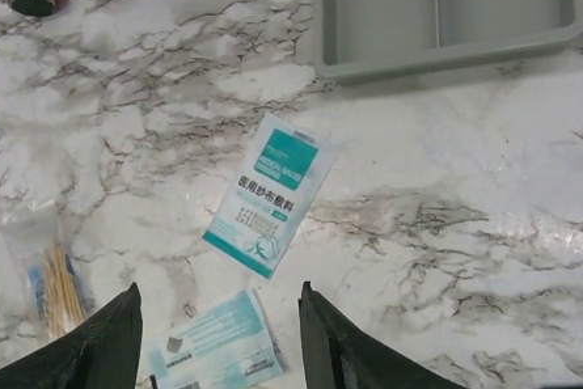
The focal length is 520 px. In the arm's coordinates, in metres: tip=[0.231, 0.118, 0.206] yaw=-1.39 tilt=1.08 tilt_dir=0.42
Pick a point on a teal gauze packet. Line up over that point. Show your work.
Teal gauze packet: at (284, 168)
Spot straight below the gripper: (357, 311)
Offset right in the image: about -0.043 m
Offset up in the image: about 0.095 m
Image right, in the arm's axes = (cos(yaw), sin(yaw)) = (cos(-1.39), sin(-1.39)) = (0.180, -0.984)
Image up, in the arm's axes = (-sin(yaw), cos(yaw)) = (0.984, 0.180)
Move = offset right * image right + offset up * image up = -0.043 * (0.180, -0.984) + 0.095 * (0.984, 0.180) = (0.086, 0.059) m
Goal = tip + move = (0.231, 0.118) + (0.086, 0.059) = (0.317, 0.177) m
Distance to move = sqrt(0.086^2 + 0.059^2) = 0.104 m
Lined up before moving (within 0.02 m)? 0.104 >= 0.02, so no
